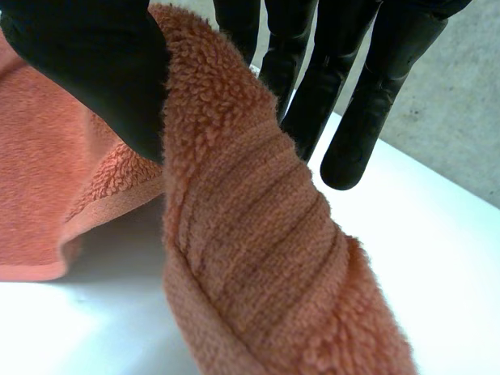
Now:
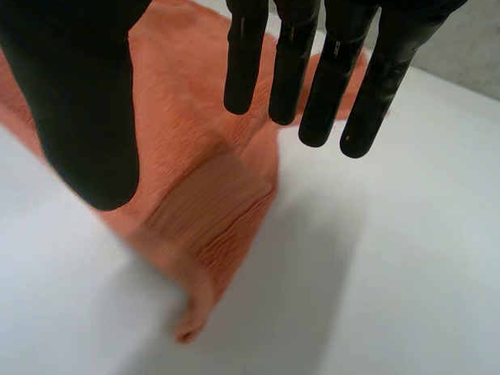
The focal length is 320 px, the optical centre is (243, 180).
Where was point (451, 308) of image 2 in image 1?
out of view
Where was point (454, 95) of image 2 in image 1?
[486, 217]
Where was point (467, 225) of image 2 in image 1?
out of view
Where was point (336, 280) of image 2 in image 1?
out of view
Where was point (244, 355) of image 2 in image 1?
out of view
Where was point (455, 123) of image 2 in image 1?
[490, 257]
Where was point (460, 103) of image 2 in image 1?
[493, 228]
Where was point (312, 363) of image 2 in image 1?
out of view
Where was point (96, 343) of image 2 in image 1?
out of view
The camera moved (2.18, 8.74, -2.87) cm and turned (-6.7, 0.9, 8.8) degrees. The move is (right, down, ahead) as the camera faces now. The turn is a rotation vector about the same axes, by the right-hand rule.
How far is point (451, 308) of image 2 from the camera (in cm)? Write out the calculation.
Match in image 1: out of view, so can't triangulate
Estimated depth ≈ 27.0 cm
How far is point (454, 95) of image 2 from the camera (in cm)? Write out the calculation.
Match in image 1: (486, 217)
Lens distortion: small
Corrected for the turn = (486, 217) rotated by (6.7, -0.9, -8.8) degrees = (478, 143)
Shift in y = 143 − 95 = 48 px
Pixels from centre = 143 − 180 = -37 px
Depth = (focal length × move down − pixels from centre × move ahead) / shift = (320 × 8.74 − (-37) × (-2.87)) / 48 = (2796.8 − 106.19) / 48 = 2690.61 / 48 = 56.1 cm
